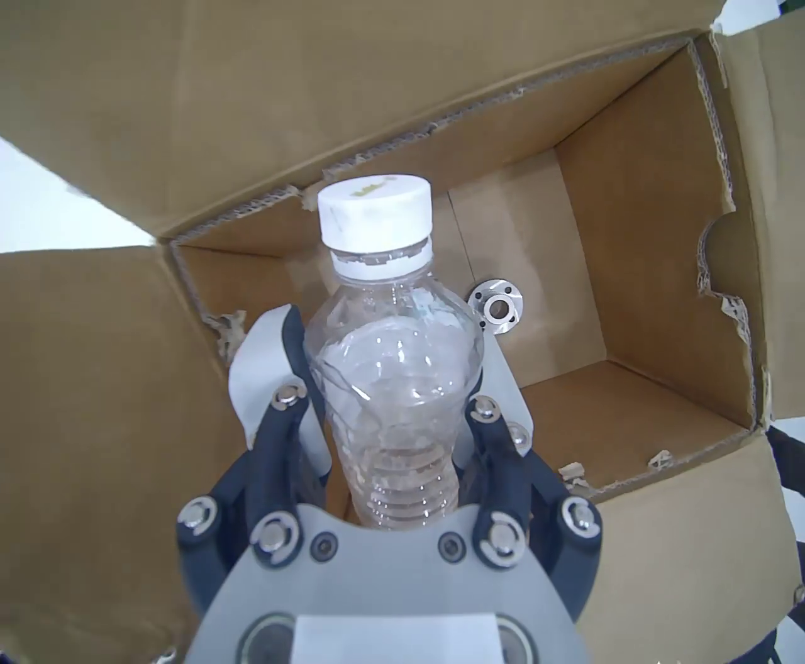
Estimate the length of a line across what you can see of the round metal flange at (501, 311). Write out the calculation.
Real size ≈ 5.4 cm
Endpoints: (485, 282), (511, 328)
Apparent size = √((511 - 485)² + (328 - 282)²) = 53 px
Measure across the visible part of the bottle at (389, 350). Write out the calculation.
Real size ≈ 6.0 cm
Endpoints: (314, 374), (477, 323)
Apparent size = √((477 - 314)² + (374 - 323)²) = 171 px
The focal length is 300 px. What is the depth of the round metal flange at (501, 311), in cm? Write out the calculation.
Distance from the camera = focal length · real size / apparent size = 300 · 5.4 / 53 = 30.6 cm
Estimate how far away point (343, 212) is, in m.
0.09
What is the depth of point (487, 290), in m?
0.30
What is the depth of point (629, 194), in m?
0.21
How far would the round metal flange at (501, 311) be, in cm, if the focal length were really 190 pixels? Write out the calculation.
Distance from the camera = focal length · real size / apparent size = 190 · 5.4 / 53 = 19.4 cm
